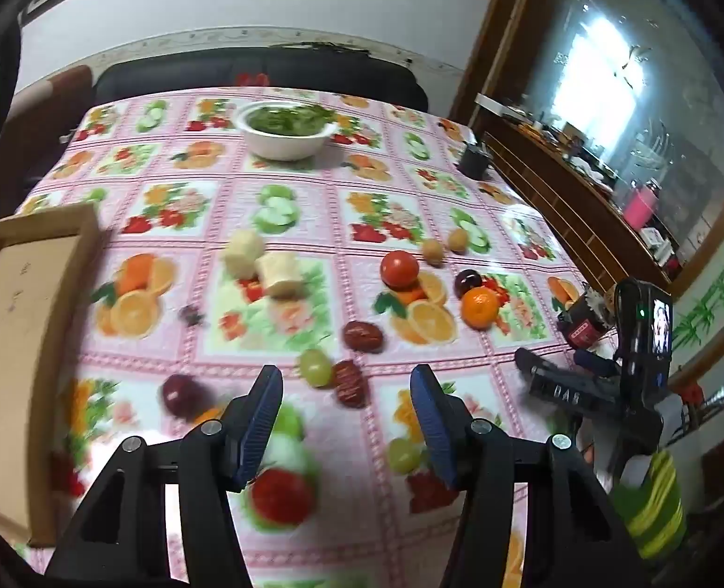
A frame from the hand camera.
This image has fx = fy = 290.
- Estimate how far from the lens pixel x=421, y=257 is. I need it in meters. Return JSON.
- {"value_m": 0.298}
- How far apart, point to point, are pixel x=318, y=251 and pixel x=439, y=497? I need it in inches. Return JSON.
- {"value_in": 8.9}
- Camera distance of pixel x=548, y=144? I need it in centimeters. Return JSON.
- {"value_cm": 84.9}
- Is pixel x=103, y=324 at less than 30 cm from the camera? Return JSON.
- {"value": true}
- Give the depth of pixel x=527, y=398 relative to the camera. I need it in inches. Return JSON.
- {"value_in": 8.4}
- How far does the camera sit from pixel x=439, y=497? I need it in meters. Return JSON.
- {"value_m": 0.147}
